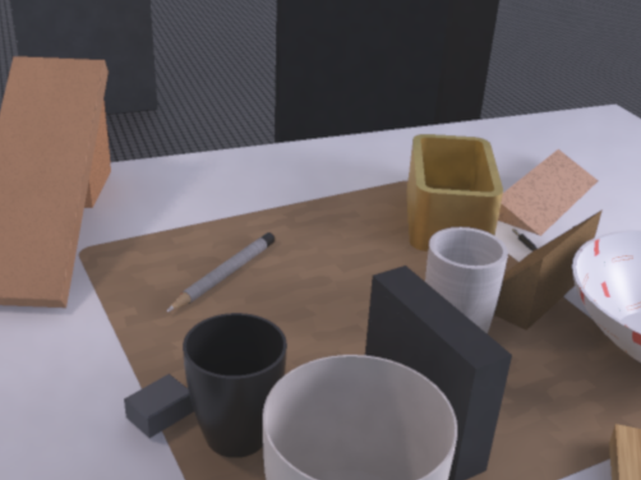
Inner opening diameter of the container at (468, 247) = 5.2 centimeters
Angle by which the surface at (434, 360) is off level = 90 degrees
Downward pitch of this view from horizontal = 31 degrees
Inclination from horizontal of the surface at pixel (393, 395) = 88 degrees
